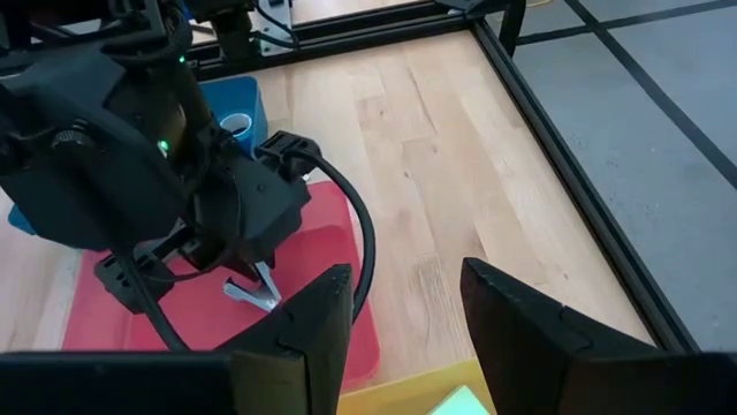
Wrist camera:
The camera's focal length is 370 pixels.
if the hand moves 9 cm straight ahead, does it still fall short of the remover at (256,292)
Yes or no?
yes
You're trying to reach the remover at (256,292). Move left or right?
left
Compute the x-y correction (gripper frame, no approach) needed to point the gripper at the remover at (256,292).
left: 12.2 cm and down: 14.7 cm
